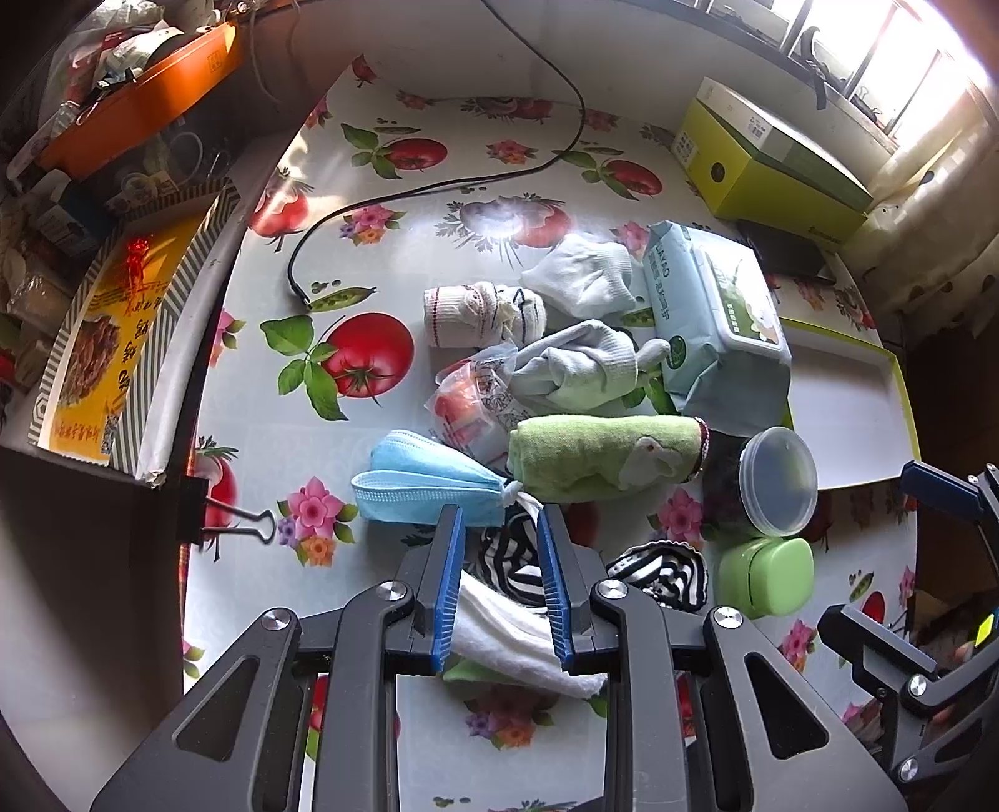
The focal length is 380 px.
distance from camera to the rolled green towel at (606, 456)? 19.9 centimeters or so.
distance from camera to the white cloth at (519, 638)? 17.4 centimeters or so.
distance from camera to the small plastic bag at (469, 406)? 22.0 centimeters or so.
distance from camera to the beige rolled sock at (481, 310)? 23.0 centimeters or so.
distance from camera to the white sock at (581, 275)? 24.9 centimeters or so.
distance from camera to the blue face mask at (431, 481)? 20.2 centimeters or so.
